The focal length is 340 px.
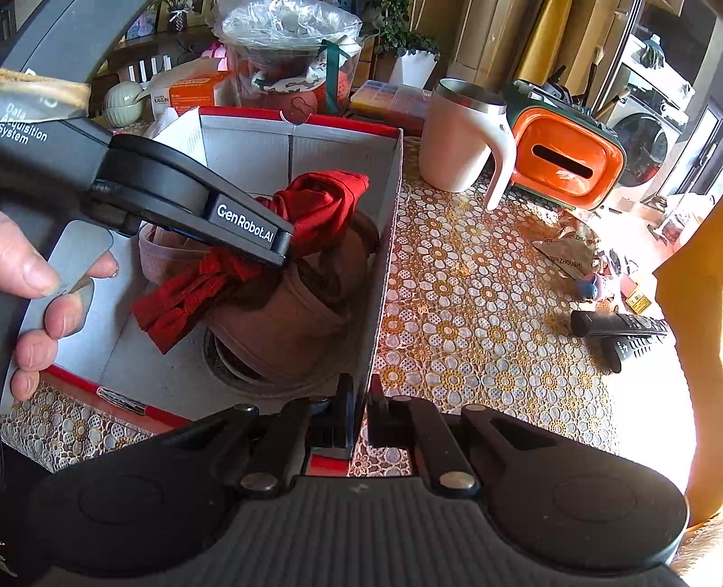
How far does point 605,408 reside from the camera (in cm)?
25.9

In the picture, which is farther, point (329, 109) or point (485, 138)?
point (329, 109)

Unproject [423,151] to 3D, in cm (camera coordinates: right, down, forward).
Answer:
(8.4, -19.4, 40.4)

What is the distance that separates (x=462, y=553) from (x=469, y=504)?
0.038 feet

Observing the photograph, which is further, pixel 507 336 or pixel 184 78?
pixel 184 78

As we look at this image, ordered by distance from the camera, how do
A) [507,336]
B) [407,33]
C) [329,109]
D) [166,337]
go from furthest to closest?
[407,33] > [329,109] > [507,336] > [166,337]

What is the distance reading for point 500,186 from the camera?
0.357 m

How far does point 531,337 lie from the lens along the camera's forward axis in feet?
0.980

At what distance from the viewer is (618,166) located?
344mm

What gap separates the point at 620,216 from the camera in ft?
1.626

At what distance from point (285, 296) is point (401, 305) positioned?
0.407 ft

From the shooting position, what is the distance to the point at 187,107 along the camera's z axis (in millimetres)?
442

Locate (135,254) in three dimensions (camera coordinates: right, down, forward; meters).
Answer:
(-0.192, -0.040, 0.244)

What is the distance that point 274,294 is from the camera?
0.702 ft

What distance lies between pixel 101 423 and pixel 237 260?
174mm

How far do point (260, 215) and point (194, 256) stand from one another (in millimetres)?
131

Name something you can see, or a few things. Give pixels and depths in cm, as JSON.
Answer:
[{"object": "knotted red cloth", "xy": [326, 208], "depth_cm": 19.5}, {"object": "orange container", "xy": [565, 163], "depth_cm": 38.0}, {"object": "pink-brown hat", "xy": [289, 325], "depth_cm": 21.0}, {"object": "cream mug", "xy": [461, 140], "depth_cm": 34.5}]

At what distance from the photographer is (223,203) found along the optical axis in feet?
0.364
